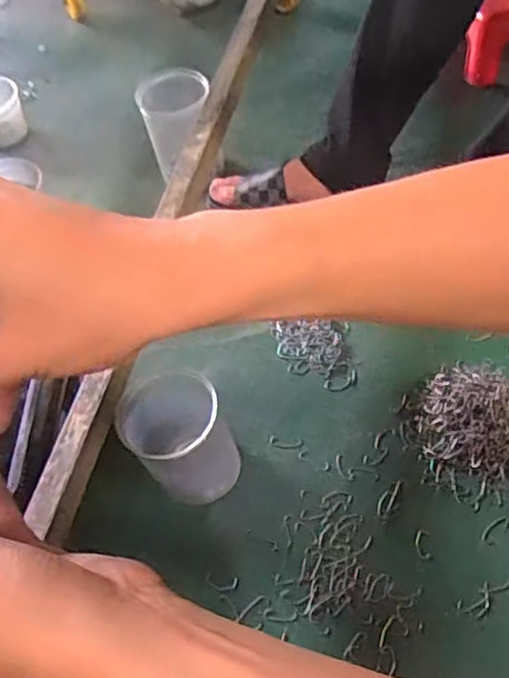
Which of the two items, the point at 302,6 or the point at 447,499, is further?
the point at 302,6

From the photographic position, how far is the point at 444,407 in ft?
2.409

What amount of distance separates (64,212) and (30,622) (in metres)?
0.154

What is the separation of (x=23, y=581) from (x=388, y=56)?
0.755 meters

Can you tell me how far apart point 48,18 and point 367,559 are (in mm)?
1189

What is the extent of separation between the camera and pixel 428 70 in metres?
0.849

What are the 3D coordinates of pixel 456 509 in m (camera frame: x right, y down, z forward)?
(0.224, 0.188, 0.684)

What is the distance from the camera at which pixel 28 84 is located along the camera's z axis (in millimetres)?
1286

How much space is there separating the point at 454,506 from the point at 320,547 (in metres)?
0.157

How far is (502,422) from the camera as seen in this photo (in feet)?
2.342

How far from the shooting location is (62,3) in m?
1.372

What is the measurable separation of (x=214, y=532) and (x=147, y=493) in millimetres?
87

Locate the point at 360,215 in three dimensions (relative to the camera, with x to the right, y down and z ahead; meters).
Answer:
(0.043, -0.047, 0.264)

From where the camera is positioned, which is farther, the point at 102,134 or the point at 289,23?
the point at 289,23

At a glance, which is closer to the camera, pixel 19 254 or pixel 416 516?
pixel 19 254

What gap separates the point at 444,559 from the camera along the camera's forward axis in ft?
2.137

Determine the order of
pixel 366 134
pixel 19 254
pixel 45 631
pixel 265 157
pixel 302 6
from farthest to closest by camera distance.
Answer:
pixel 302 6 → pixel 265 157 → pixel 366 134 → pixel 19 254 → pixel 45 631

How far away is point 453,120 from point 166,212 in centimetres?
56.3

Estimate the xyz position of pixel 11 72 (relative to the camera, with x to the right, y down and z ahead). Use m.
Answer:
(-0.419, -0.456, 1.307)

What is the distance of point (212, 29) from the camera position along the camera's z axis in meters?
1.344

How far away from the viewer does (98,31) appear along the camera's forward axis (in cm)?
138.8

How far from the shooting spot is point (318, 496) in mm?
721

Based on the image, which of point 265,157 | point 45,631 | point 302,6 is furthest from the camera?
point 302,6
